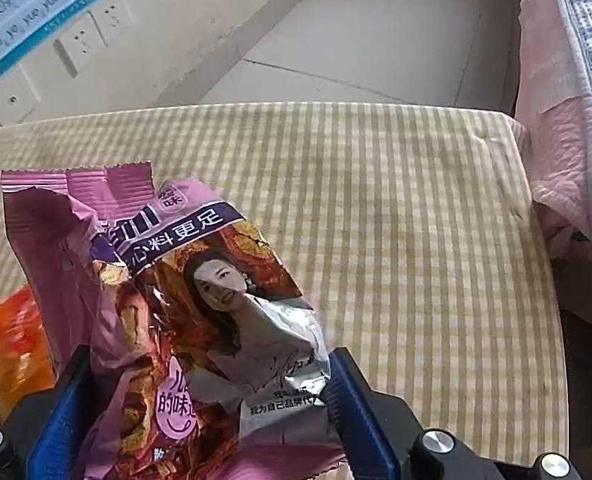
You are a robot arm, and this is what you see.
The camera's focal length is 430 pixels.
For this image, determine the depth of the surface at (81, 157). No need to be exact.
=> 32 centimetres
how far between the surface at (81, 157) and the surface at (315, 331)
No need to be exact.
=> 30 centimetres
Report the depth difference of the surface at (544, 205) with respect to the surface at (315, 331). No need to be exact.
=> 16 centimetres
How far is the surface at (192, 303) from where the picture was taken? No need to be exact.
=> 10 centimetres
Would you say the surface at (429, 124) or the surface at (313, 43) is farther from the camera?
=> the surface at (313, 43)
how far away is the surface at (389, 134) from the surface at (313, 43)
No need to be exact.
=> 99 centimetres
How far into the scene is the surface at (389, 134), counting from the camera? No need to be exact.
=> 31 centimetres
